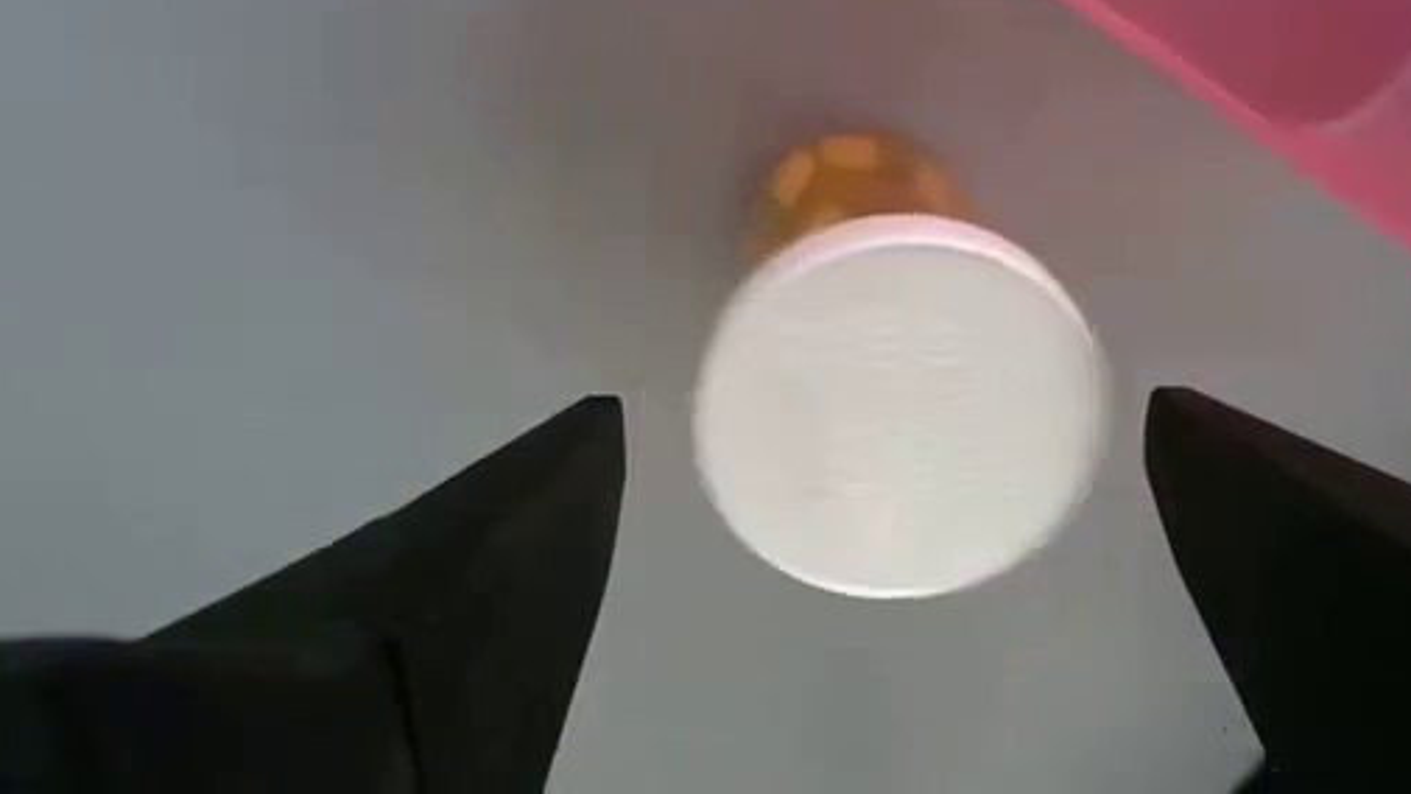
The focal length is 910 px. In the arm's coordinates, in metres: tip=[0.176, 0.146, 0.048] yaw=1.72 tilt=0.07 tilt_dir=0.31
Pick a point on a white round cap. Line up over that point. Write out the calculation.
White round cap: pixel (901, 401)
Going straight down, the gripper lands at: (907, 438)
Error right in the picture ≈ -0.002 m
Error up in the picture ≈ 0.013 m
Picture right, in the arm's axes = (cos(yaw), sin(yaw)) = (cos(1.72), sin(1.72)) = (-0.149, 0.989)
Picture up, in the arm's axes = (-sin(yaw), cos(yaw)) = (-0.989, -0.149)
Move = error right * picture right + error up * picture up = -0.002 * (-0.149, 0.989) + 0.013 * (-0.989, -0.149) = (-0.013, -0.004) m
New position = tip + move = (0.176, 0.146) + (-0.013, -0.004) = (0.163, 0.142) m
Length of the move = sqrt((-0.013)^2 + (-0.004)^2) = 0.014 m
Already lined up (within 0.02 m)? 0.014 < 0.02, so yes
